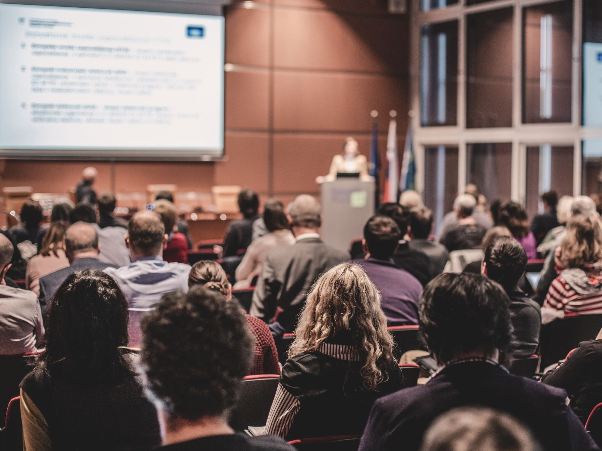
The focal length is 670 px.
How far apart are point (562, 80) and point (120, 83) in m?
6.15

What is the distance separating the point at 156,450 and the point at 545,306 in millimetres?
3081

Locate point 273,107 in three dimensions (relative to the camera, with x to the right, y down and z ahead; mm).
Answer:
(-435, -1844, 10484)

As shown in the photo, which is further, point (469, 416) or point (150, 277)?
point (150, 277)

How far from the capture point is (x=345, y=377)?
81.7 inches

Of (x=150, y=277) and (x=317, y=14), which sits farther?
(x=317, y=14)

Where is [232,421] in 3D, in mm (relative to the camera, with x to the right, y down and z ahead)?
(-251, 715, 2456)

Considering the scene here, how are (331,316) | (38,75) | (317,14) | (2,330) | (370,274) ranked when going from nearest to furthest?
(331,316)
(2,330)
(370,274)
(38,75)
(317,14)

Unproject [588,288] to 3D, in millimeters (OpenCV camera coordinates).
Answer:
(1591, 351, 3727)

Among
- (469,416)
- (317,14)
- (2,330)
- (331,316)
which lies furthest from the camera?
(317,14)

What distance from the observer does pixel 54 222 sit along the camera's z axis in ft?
15.9

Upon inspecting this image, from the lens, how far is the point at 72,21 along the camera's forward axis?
909 centimetres

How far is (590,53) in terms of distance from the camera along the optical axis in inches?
348

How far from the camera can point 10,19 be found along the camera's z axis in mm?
8810

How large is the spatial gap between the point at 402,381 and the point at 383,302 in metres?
1.45

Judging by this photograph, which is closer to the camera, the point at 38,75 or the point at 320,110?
the point at 38,75

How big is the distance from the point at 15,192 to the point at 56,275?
560 cm

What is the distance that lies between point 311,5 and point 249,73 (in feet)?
5.04

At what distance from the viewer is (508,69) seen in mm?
10098

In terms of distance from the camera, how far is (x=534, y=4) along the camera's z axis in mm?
9520

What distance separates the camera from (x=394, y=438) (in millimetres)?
1583

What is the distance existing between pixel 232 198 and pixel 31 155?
2.79m

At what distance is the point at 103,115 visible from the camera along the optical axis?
9358 millimetres
